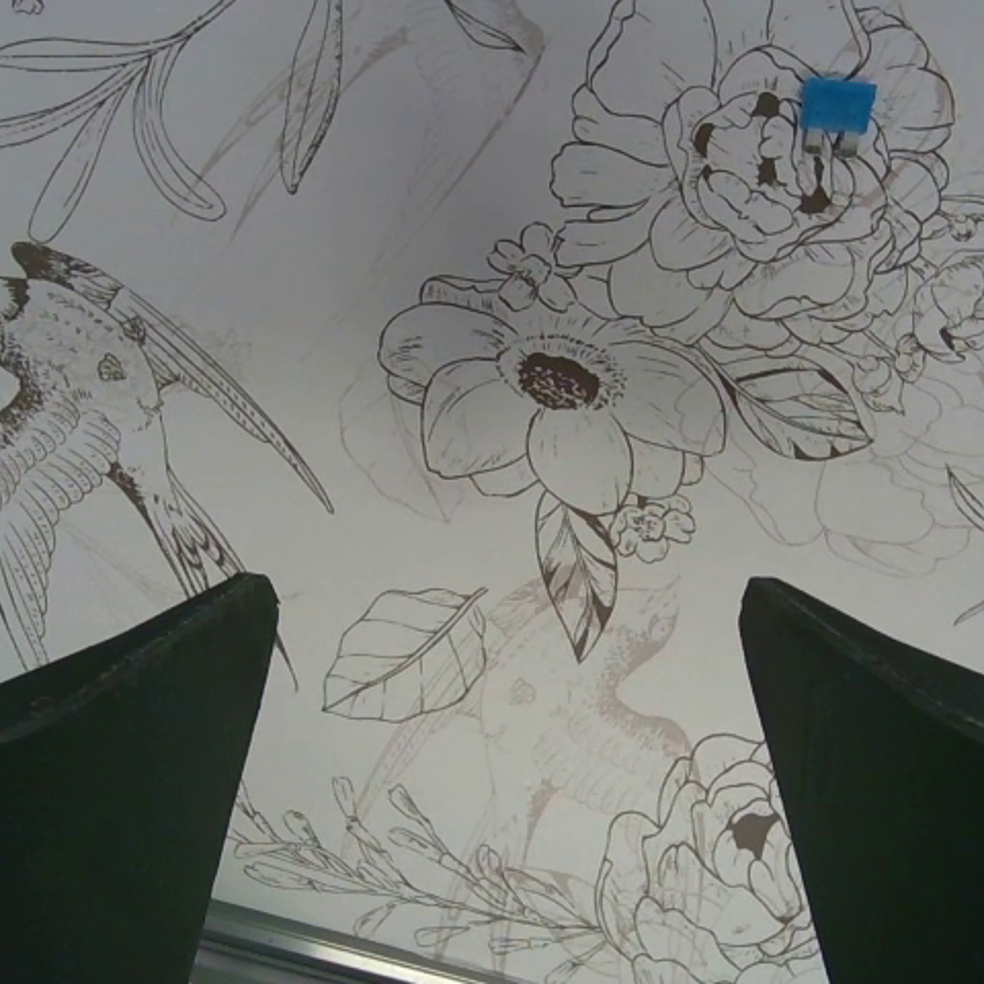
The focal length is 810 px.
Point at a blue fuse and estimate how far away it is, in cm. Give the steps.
Position in the image: (835, 103)
Edge pixels: (802, 114), (870, 118)
Size in pixels = sqrt((870 - 802)**2 + (118 - 114)**2) = 68 px
Real size ~ 1.8 cm
Distance from the camera = focal length * real size / size in pixels = 810 * 1.8 / 68 = 21.4 cm
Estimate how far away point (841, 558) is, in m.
0.238
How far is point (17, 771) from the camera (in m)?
0.074
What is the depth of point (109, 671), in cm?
9.6
